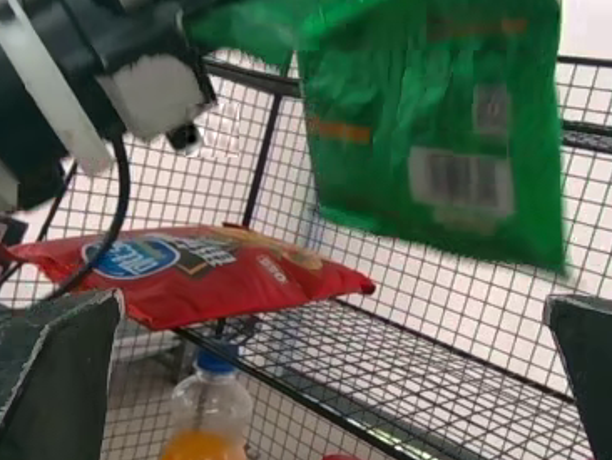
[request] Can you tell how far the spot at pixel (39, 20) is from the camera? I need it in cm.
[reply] The spot at pixel (39, 20) sits about 17.1 centimetres away.
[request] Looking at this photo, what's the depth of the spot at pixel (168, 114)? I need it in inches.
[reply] 7.3 inches from the camera.
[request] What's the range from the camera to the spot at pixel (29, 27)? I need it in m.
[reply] Close to 0.170 metres.
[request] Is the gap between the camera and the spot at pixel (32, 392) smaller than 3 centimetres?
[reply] No.
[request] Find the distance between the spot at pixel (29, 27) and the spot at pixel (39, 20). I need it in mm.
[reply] Just about 3 millimetres.
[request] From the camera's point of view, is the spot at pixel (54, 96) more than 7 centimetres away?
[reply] Yes.
